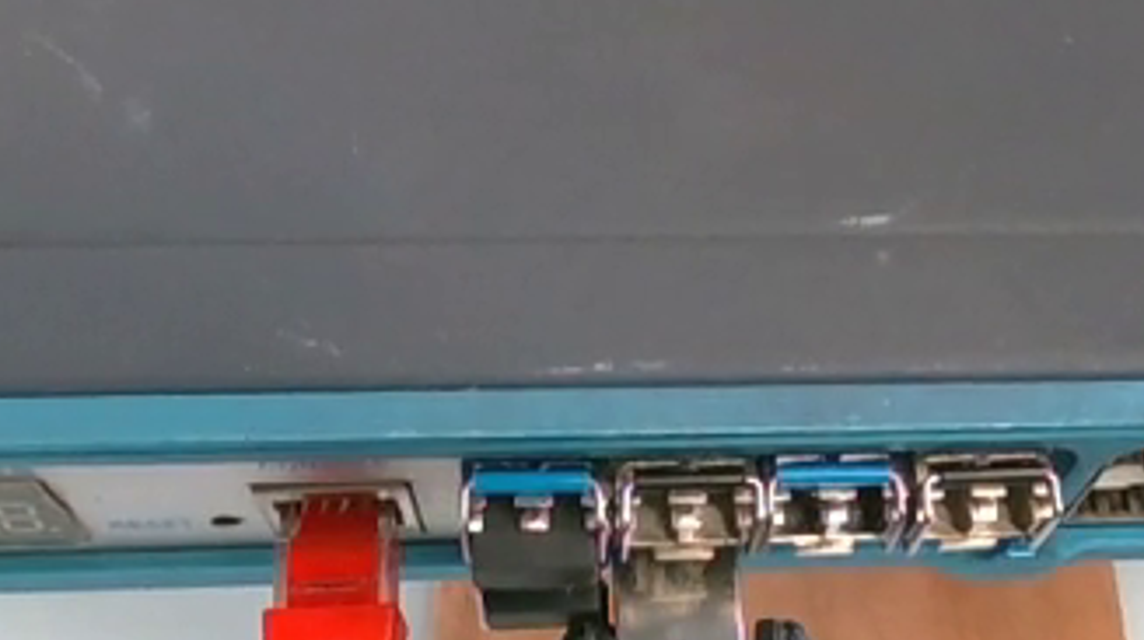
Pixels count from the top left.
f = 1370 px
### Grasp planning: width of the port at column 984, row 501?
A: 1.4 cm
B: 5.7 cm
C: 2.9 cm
A

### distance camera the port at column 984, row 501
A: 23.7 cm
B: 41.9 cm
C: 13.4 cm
C

